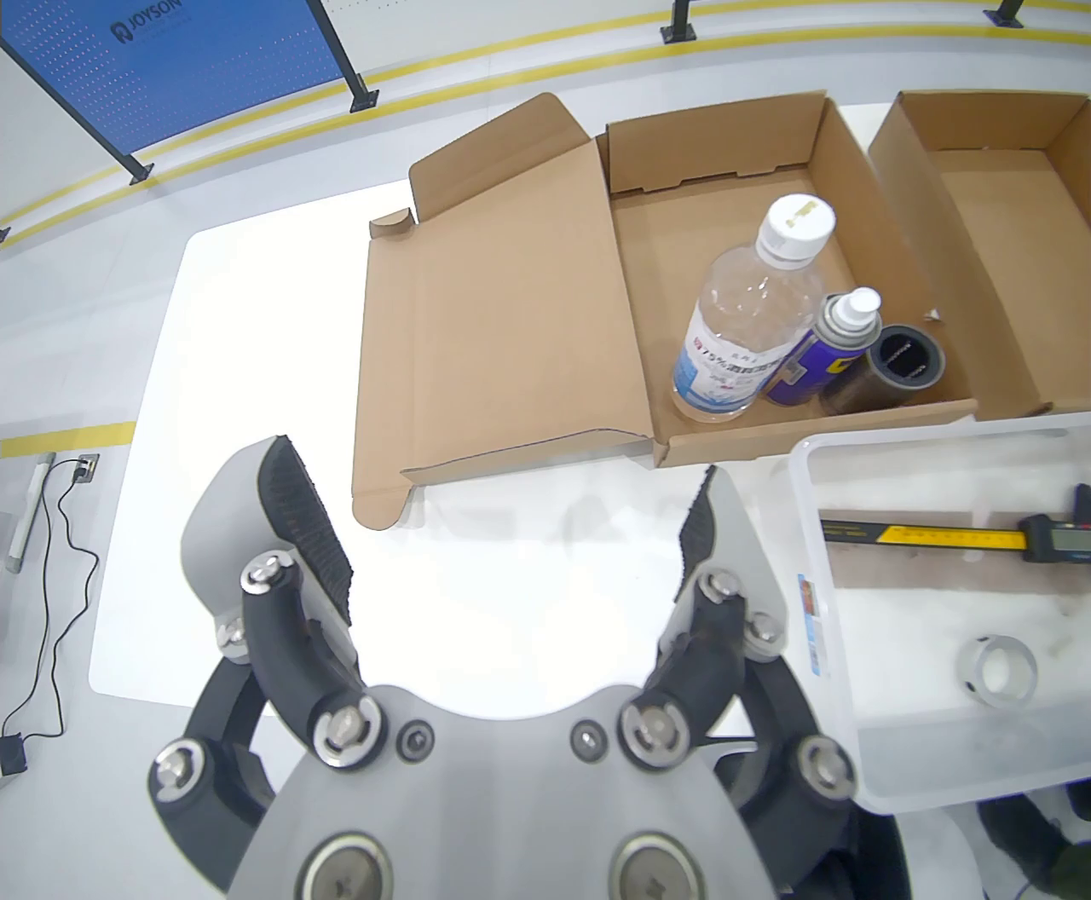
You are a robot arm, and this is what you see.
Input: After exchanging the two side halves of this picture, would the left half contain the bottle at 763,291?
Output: Yes.
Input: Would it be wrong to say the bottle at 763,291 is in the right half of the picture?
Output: No.
